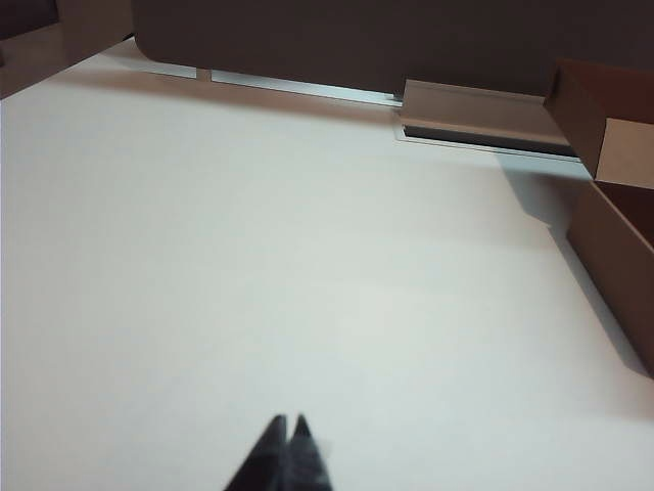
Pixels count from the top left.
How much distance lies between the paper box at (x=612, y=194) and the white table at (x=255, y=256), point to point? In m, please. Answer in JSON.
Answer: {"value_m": 0.336}
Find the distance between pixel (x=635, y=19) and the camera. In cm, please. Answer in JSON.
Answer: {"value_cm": 66.7}
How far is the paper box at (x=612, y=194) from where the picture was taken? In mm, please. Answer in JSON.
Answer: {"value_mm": 439}
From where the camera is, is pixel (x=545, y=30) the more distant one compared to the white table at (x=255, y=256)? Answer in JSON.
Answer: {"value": true}
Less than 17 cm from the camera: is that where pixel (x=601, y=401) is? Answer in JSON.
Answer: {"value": false}
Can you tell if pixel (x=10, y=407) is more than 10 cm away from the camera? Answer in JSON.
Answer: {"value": true}
